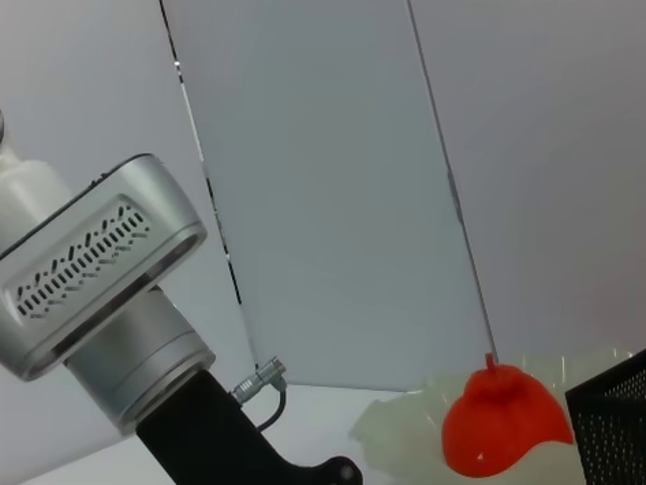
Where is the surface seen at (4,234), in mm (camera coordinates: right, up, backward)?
(-159, 4, -412)

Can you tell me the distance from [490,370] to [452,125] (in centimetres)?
23.4

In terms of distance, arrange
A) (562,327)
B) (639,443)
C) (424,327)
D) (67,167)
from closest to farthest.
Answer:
(639,443), (562,327), (424,327), (67,167)

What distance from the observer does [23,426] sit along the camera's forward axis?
89.7cm

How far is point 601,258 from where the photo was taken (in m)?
0.645

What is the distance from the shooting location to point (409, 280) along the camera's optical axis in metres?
0.814

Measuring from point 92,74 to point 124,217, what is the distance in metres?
0.643

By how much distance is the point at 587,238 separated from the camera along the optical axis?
64.8cm

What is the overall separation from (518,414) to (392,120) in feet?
1.036

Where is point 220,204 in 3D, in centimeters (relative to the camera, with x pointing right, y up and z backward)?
(-12.9, 4.8, -103.9)

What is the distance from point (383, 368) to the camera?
2.894ft

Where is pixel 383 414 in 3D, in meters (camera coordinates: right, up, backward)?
(0.045, -0.130, -0.630)

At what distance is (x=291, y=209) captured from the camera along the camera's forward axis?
3.051 feet

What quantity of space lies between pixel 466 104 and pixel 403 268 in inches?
7.36

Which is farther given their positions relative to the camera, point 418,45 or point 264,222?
point 264,222

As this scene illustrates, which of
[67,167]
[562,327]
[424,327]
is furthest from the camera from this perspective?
[67,167]

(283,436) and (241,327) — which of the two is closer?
(283,436)

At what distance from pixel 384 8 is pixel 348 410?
39.7 cm

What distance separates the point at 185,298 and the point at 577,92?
56.5 centimetres

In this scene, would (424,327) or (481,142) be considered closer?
(481,142)

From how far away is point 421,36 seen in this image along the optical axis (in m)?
0.719

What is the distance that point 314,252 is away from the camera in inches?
36.11

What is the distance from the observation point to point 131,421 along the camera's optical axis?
0.405 meters
